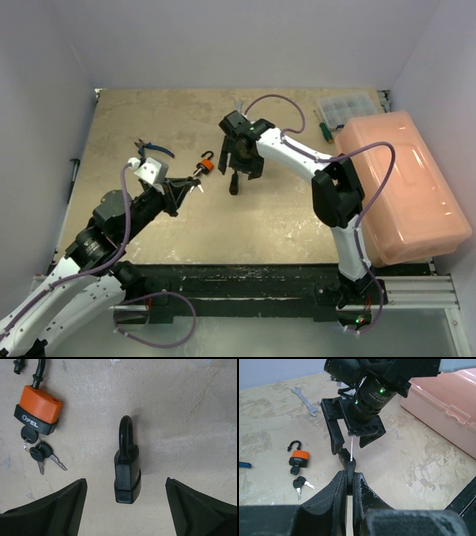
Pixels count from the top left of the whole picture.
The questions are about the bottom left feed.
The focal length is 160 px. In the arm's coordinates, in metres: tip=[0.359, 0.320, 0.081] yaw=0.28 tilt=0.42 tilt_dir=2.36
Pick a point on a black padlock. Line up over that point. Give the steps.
Black padlock: at (127, 473)
Going straight down, the gripper lands at: (129, 472)
Gap right in the picture ≈ -0.002 m
Gap up in the picture ≈ -0.003 m
Picture right, in the arm's axes = (cos(yaw), sin(yaw)) = (cos(0.28), sin(0.28)) = (0.961, 0.276)
Picture up, in the arm's axes = (-sin(yaw), cos(yaw)) = (-0.276, 0.961)
Move = gap right × picture right + gap up × picture up = -0.002 × (0.961, 0.276) + (-0.003) × (-0.276, 0.961) = (-0.001, -0.003) m
Goal = tip + move = (0.359, 0.320) + (-0.001, -0.003) = (0.358, 0.317) m
Length of the move = √((-0.001)² + (-0.003)²) = 0.003 m
Lined up before moving (within 0.02 m)? 0.003 < 0.02, so yes
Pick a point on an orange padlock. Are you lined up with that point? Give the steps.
Orange padlock: at (38, 406)
Going straight down, the gripper lands at: (129, 472)
Gap right in the picture ≈ -0.108 m
Gap up in the picture ≈ 0.054 m
Picture right, in the arm's axes = (cos(yaw), sin(yaw)) = (cos(0.28), sin(0.28)) = (0.961, 0.276)
Picture up, in the arm's axes = (-sin(yaw), cos(yaw)) = (-0.276, 0.961)
Move = gap right × picture right + gap up × picture up = -0.108 × (0.961, 0.276) + 0.054 × (-0.276, 0.961) = (-0.119, 0.022) m
Goal = tip + move = (0.359, 0.320) + (-0.119, 0.022) = (0.240, 0.342) m
Length of the move = √((-0.119)² + 0.022²) = 0.121 m
Lined up (within 0.02 m)? 0.121 ≥ 0.02, so no
